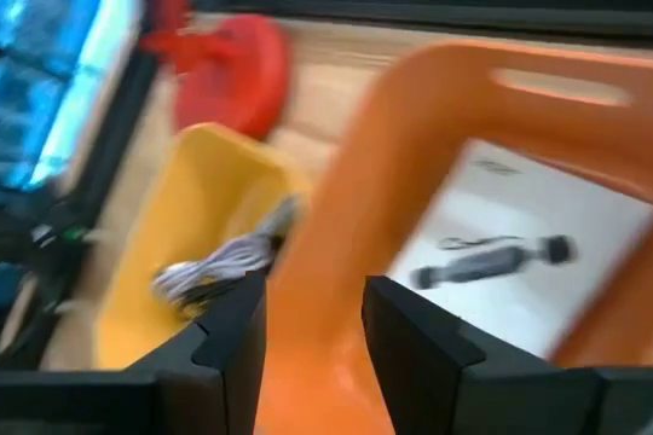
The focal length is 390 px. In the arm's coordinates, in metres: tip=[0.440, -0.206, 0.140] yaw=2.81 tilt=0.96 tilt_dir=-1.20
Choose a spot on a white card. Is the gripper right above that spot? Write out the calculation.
White card: at (555, 228)
Spot straight below the gripper: (472, 313)
Offset right in the picture ≈ 0.042 m
Offset up in the picture ≈ 0.037 m
Picture right, in the arm's axes = (cos(yaw), sin(yaw)) = (cos(2.81), sin(2.81)) = (-0.946, 0.326)
Picture up, in the arm's axes = (-sin(yaw), cos(yaw)) = (-0.326, -0.946)
Move = offset right * picture right + offset up * picture up = 0.042 * (-0.946, 0.326) + 0.037 * (-0.326, -0.946) = (-0.052, -0.021) m
Goal = tip + move = (0.440, -0.206) + (-0.052, -0.021) = (0.388, -0.227) m
Distance to move = sqrt((-0.052)^2 + (-0.021)^2) = 0.056 m
Lined up (within 0.02 m)? 0.056 >= 0.02, so no
